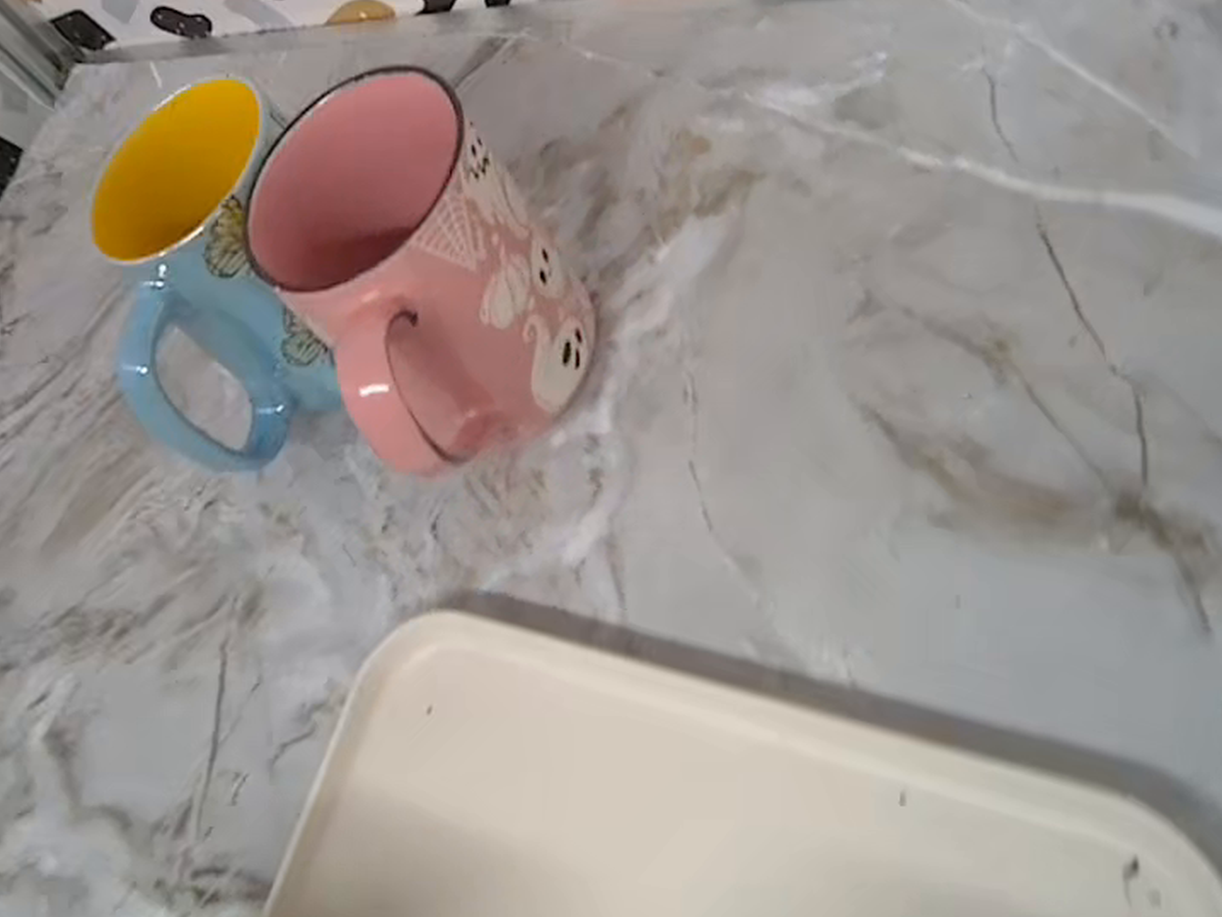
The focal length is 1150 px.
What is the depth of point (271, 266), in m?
0.39
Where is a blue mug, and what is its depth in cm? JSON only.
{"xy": [183, 167], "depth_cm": 47.0}
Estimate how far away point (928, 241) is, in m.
0.40
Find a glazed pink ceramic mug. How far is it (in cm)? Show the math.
Pixel: (478, 380)
Edge pixels: (305, 109), (524, 438)
Apparent size = sqrt((524 - 305)**2 + (438 - 109)**2) = 395 px
True size ~ 13.5 cm
Depth = focal length * true size / apparent size = 1150 * 13.5 / 395 = 39.3 cm
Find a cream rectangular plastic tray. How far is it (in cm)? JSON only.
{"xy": [602, 849], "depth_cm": 35.1}
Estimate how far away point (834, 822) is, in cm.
32.4
